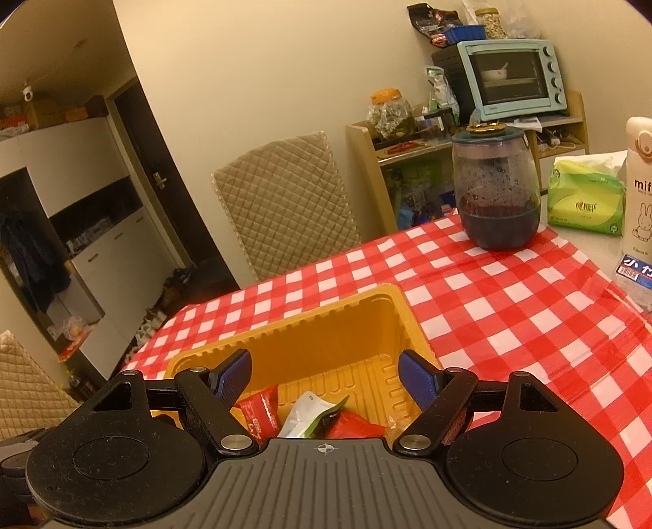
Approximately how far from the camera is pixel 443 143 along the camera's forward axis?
830 mm

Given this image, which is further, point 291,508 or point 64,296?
point 64,296

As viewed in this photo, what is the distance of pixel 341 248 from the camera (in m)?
1.128

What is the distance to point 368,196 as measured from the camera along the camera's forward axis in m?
1.242

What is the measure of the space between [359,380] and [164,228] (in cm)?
311.8

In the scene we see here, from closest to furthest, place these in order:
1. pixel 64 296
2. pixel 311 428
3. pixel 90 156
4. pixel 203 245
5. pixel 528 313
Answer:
pixel 311 428 → pixel 528 313 → pixel 64 296 → pixel 90 156 → pixel 203 245

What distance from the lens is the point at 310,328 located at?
308mm

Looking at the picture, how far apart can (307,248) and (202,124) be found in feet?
2.328

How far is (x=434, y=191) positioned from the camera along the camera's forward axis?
48.47 inches

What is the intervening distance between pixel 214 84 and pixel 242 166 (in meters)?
0.451

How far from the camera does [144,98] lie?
7.355 feet

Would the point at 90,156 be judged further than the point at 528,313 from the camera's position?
Yes

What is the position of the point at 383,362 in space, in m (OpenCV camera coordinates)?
(0.059, 0.084, 0.303)

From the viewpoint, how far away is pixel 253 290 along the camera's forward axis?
1.765 feet

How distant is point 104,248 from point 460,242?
2564 mm

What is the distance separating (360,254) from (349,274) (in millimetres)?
56

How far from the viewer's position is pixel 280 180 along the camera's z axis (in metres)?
1.022

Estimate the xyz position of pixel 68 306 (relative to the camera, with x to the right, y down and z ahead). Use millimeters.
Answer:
(-1987, 194, 1721)

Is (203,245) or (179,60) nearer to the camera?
(179,60)

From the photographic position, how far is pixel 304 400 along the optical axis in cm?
27.5

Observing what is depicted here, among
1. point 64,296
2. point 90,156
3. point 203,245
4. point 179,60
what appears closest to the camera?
point 179,60

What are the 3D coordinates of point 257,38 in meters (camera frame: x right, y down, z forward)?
(-0.279, -0.994, 0.929)

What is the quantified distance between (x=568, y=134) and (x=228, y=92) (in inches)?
55.55
